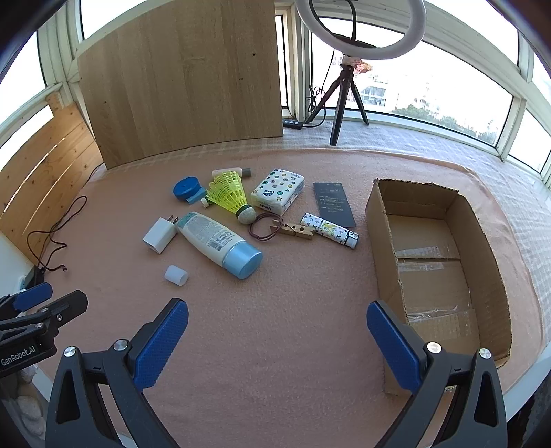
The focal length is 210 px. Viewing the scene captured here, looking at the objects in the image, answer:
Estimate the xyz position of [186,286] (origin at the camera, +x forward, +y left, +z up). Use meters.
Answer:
(0.252, 0.116, -0.060)

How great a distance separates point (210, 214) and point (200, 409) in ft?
0.897

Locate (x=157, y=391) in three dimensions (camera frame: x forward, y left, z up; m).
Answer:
(0.170, 0.137, -0.175)

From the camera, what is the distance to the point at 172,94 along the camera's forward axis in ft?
1.201

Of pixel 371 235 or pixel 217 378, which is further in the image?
pixel 371 235

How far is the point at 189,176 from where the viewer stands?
0.358 meters

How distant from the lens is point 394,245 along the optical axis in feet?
0.850

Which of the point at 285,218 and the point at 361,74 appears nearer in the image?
the point at 285,218

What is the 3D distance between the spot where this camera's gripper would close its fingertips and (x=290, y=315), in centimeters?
10.7

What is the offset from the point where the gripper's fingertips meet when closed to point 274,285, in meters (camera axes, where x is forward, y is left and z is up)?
(0.118, 0.003, -0.017)

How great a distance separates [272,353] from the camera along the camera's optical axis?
0.200 m

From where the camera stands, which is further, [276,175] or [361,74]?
[361,74]

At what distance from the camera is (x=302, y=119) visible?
49.7 centimetres

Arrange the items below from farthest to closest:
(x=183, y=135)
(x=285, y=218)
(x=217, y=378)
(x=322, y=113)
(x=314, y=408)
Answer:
1. (x=322, y=113)
2. (x=183, y=135)
3. (x=285, y=218)
4. (x=217, y=378)
5. (x=314, y=408)

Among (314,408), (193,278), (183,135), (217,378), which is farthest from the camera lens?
(183,135)

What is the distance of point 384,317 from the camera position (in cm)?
8.2

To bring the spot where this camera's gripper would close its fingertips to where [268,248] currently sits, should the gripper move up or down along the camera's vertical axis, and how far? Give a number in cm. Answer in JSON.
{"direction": "up", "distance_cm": 2.4}

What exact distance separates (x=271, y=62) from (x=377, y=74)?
32.9 centimetres

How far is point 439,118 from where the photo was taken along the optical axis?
0.476m

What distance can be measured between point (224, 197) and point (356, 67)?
410 mm

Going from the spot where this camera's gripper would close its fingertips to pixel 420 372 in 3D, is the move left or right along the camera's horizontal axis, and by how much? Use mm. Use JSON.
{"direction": "right", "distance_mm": 50}

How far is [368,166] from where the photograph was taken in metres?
0.371

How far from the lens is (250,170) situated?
38.1 centimetres

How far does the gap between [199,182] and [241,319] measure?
271 millimetres

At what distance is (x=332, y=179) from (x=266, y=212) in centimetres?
13.7

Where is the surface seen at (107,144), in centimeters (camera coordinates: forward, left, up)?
(42.7, 49.3, 27.8)

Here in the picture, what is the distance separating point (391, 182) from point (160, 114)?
1.689 feet
